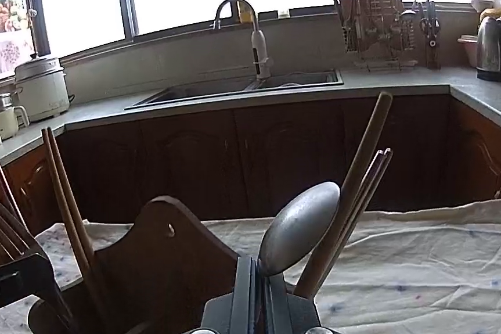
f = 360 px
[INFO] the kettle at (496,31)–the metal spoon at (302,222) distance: 1.24 metres.
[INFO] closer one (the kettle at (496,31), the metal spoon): The metal spoon.
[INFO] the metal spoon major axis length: 0.04 metres.
